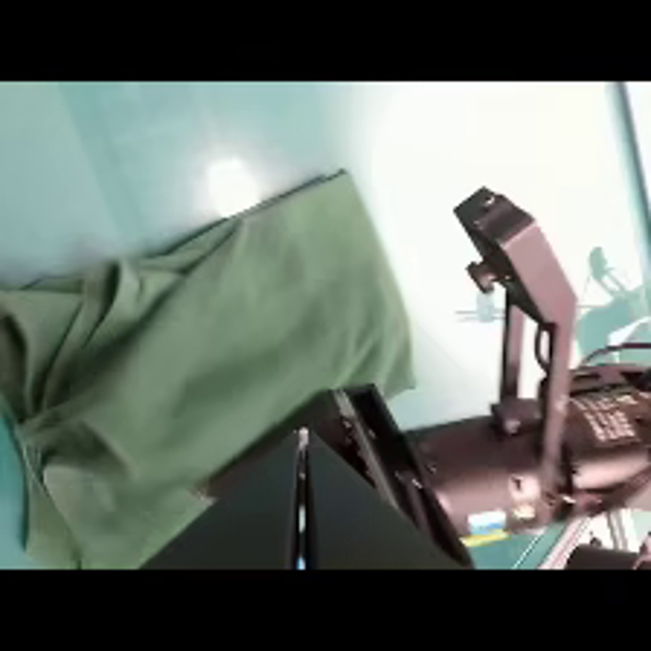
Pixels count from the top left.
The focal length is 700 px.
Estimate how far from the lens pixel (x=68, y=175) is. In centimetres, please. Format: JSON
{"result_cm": 40.2}
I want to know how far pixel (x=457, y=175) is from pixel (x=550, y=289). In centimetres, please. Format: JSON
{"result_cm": 38.9}
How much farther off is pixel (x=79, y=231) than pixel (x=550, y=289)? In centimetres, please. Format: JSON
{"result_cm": 11.8}
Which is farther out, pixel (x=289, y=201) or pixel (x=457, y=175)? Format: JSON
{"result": "pixel (x=457, y=175)"}
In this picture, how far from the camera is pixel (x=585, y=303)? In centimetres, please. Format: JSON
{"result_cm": 81.6}
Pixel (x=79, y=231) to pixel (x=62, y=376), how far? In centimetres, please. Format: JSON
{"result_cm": 8.5}
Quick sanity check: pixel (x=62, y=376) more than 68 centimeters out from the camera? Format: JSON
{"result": false}
